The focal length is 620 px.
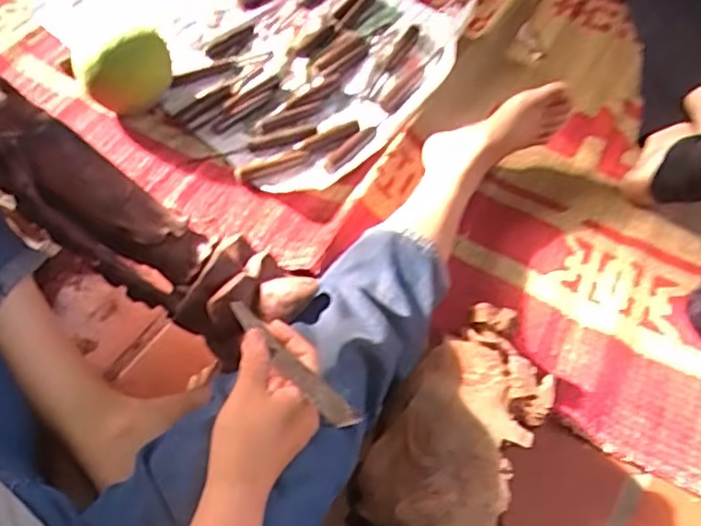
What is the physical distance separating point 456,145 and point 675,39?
1.159 feet

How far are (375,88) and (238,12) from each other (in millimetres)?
329

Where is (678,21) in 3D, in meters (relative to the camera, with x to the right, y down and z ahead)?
(0.458, -0.339, 0.911)

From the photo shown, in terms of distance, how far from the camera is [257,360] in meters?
0.46

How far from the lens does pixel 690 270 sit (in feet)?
2.61

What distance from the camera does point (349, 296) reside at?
0.58 meters

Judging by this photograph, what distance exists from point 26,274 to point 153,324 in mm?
198

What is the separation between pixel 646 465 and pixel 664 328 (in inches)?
6.72

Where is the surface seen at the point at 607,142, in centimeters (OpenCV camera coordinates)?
(36.4, -17.2, 91.5)

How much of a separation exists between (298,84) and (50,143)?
0.52 m

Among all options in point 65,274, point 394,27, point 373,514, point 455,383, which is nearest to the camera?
point 373,514

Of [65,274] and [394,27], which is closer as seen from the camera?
[65,274]

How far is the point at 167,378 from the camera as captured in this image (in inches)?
28.92

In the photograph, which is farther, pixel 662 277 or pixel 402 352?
pixel 662 277

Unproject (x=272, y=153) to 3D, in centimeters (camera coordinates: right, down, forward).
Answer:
(-11.2, -15.7, 88.4)

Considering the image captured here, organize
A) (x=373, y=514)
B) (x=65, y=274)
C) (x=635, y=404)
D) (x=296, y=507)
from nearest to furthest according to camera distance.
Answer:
(x=296, y=507), (x=373, y=514), (x=635, y=404), (x=65, y=274)

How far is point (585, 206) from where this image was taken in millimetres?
848

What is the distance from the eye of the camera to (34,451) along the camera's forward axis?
1.634 feet

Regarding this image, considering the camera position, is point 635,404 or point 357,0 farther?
point 357,0

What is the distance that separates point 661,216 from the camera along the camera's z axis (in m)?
0.84

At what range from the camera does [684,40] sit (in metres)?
0.91

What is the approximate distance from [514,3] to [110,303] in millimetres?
861

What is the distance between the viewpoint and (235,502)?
1.303ft
